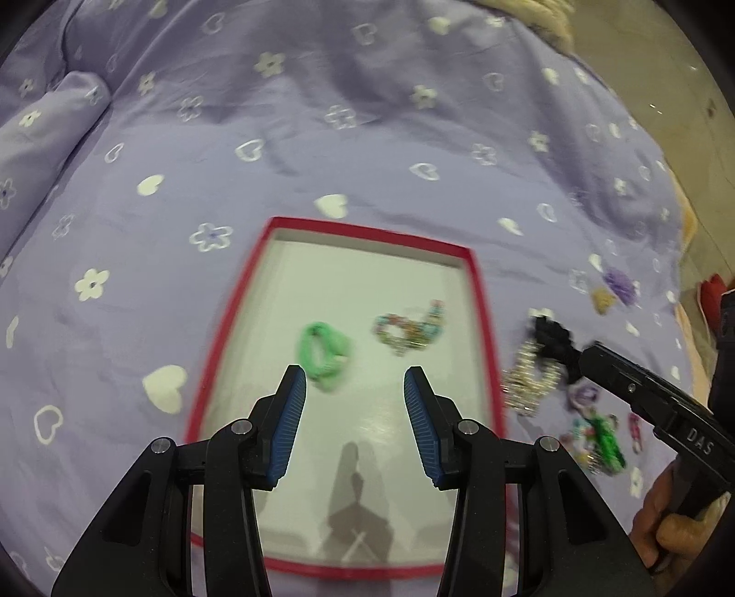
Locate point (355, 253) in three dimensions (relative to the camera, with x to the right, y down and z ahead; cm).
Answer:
(0.1, -5.0, 28.8)

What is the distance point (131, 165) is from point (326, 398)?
16.22 inches

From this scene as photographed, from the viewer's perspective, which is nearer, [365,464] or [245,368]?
[365,464]

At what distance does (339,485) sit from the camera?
0.16 meters

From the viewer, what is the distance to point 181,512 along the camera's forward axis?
0.160 ft

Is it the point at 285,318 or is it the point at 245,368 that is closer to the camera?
the point at 245,368

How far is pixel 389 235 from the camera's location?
28.1 centimetres

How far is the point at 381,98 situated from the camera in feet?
1.14

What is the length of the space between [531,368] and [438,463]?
0.22 meters

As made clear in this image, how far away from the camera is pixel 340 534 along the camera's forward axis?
0.14m

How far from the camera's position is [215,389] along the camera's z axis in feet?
0.59

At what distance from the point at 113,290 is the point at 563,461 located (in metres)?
0.33

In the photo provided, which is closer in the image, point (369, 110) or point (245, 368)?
point (245, 368)

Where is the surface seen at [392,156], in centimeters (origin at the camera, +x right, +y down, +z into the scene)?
(5.3, -20.6, 36.0)

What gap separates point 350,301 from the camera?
0.830 ft

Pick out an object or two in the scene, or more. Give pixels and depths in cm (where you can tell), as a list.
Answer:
- black scrunchie (551, 337): 23.4 cm
- green hair tie (324, 356)
- multicoloured bead bracelet (409, 330)
- silver chain (528, 381)
- red-rimmed white tray (480, 294): 25.0 cm

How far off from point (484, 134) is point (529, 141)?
10.3 cm

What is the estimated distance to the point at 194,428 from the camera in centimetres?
14.9
